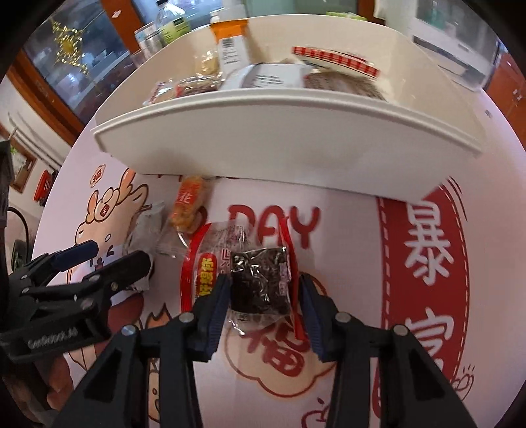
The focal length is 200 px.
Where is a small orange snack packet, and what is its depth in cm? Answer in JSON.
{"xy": [192, 191], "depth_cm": 14.8}
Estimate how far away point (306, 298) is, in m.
0.10
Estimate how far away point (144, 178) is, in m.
0.19
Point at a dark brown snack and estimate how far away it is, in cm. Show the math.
Position in the image: (260, 272)
Endpoints: (260, 248), (260, 313)
Size in the image = 313 − 248 = 65 px
True size ≈ 3.9 cm
Distance from the camera = focal length × true size / size in the image = 200 × 3.9 / 65 = 12.0 cm
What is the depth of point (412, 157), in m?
0.08
